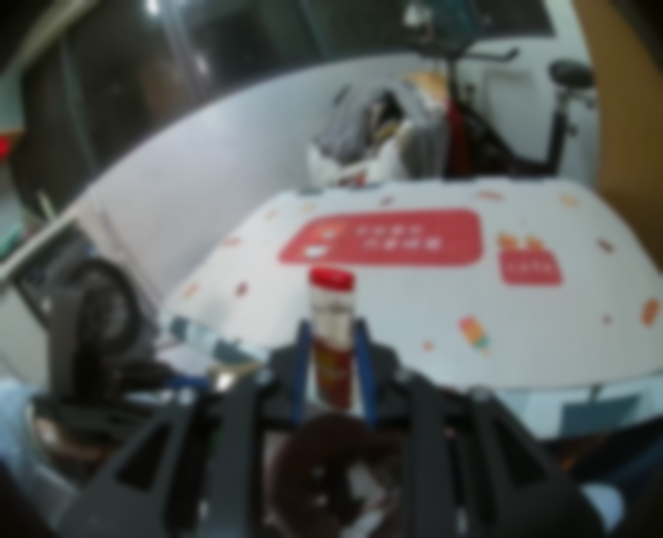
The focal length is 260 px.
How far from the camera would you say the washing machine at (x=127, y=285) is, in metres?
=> roughly 1.030m
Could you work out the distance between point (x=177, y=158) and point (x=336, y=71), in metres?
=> roughly 0.928m
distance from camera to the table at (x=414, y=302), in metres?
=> roughly 0.307m
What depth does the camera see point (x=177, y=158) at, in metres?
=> roughly 0.997m
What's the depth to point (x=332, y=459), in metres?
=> roughly 0.423m
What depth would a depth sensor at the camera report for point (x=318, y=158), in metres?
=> roughly 1.087m
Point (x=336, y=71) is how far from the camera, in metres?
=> roughly 1.061m
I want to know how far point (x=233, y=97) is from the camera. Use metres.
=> roughly 0.965m
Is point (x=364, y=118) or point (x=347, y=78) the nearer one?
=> point (x=364, y=118)
